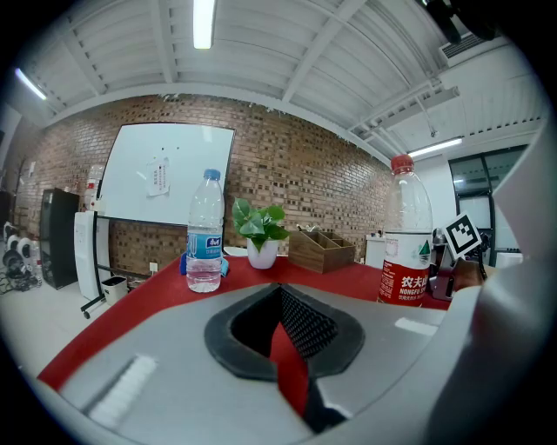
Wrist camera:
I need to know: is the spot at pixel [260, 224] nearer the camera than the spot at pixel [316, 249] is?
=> yes
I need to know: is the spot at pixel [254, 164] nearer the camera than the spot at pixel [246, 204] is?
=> no
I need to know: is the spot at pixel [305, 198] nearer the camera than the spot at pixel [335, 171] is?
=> yes
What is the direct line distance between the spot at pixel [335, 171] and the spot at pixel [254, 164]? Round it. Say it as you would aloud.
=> one hundred twenty-eight centimetres
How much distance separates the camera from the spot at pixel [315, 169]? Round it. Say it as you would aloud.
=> one hundred seventy-seven centimetres
